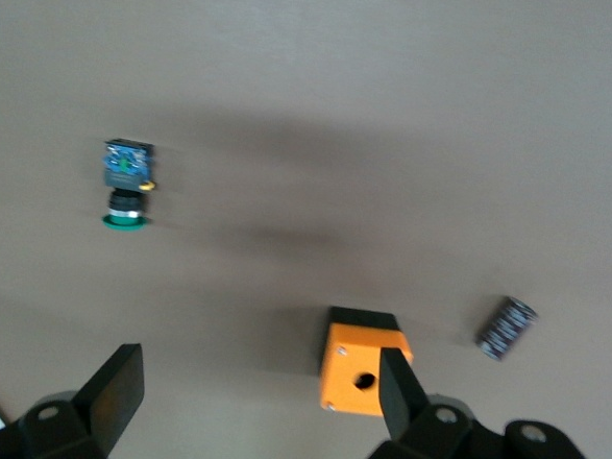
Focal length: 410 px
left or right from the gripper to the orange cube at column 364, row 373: right
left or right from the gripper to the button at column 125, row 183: left
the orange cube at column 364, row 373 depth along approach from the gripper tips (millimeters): 208
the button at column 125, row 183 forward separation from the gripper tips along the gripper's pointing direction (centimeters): 19.7
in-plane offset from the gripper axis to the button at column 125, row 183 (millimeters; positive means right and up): [-132, 61]
